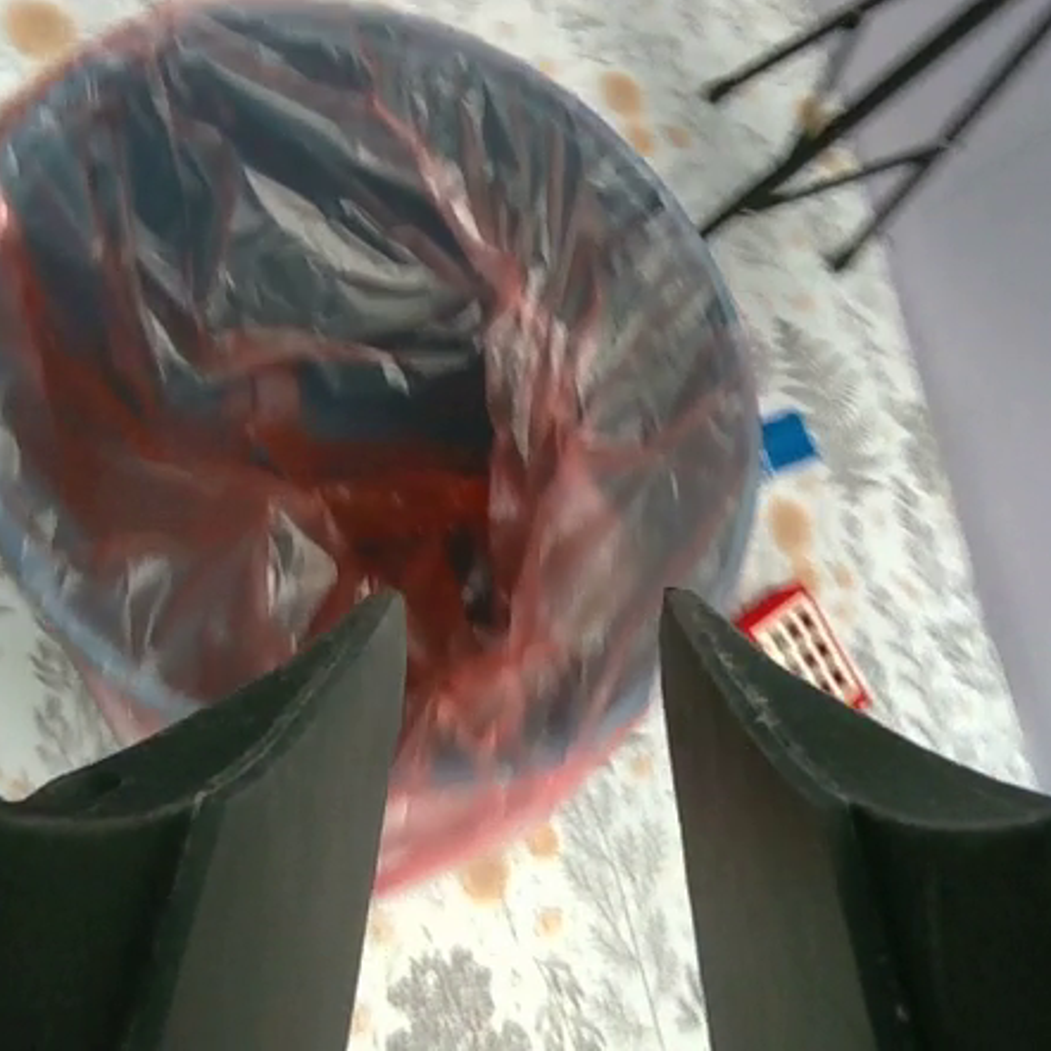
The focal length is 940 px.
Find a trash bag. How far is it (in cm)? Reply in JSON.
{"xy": [326, 315], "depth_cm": 32.1}
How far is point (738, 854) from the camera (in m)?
0.09
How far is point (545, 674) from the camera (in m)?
0.26
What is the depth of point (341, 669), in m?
0.11
